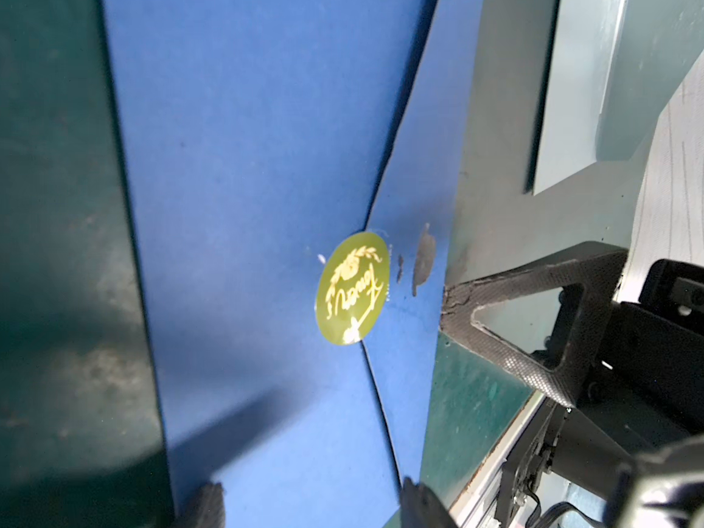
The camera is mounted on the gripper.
Distance of point x=591, y=284 from the lens? (in cm) Answer in a sentence. The camera's distance to point x=591, y=284 comes out to 16.6 centimetres.
which of point x=625, y=132 and the flat dark blue paper envelope at pixel x=263, y=112 does the camera see from farther away
Answer in a sentence. Between point x=625, y=132 and the flat dark blue paper envelope at pixel x=263, y=112, the more distant from the lens is point x=625, y=132.
Where along the depth axis is point x=470, y=3, counting from the camera? (in cm) Answer in a sentence. Looking through the camera, point x=470, y=3 is about 12.4 centimetres away.
I want the one farther from the camera, point x=646, y=308 or point x=268, y=90. Answer in a sentence. Comparing point x=268, y=90 and point x=646, y=308, the more distant object is point x=646, y=308.
the depth at point x=438, y=266? (in cm) Answer in a sentence. In camera coordinates, point x=438, y=266 has a depth of 15.0 centimetres.
What's the camera depth reading for point x=692, y=27? (in cm) Answer in a sentence. Point x=692, y=27 sits 24.0 centimetres from the camera.
